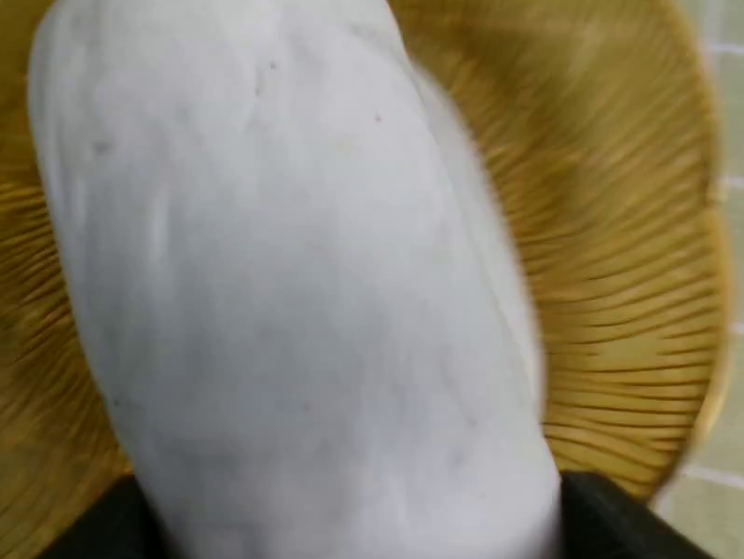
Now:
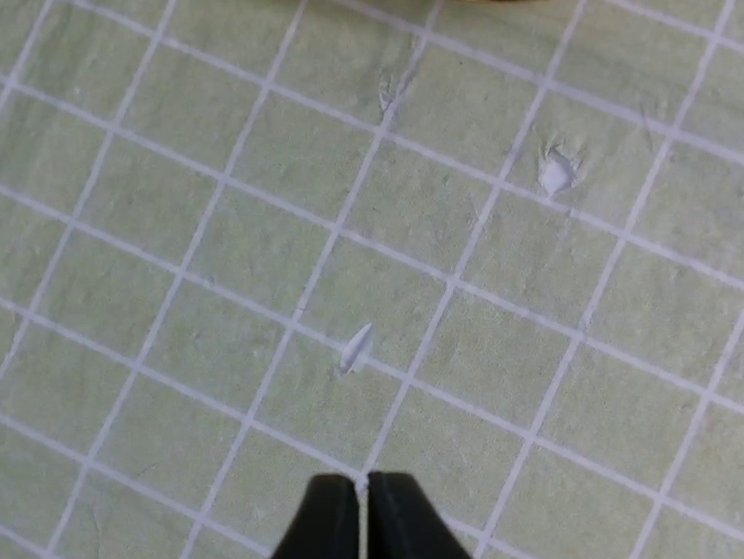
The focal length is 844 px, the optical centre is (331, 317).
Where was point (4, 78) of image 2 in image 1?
out of view
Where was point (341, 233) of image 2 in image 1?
out of view
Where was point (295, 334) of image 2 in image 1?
out of view
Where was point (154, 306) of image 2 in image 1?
out of view
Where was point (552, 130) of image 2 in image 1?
out of view
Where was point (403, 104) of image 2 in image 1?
out of view
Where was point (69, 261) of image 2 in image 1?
out of view
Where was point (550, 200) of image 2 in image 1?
out of view
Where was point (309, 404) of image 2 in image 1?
out of view
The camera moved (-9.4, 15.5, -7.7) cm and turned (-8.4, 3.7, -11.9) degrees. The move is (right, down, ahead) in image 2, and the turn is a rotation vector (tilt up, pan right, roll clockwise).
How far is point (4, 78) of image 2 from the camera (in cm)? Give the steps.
Match in image 1: out of view, so can't triangulate
Estimated depth ≈ 34.5 cm
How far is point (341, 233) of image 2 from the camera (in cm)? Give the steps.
Match in image 1: out of view, so can't triangulate
Estimated depth ≈ 32.3 cm
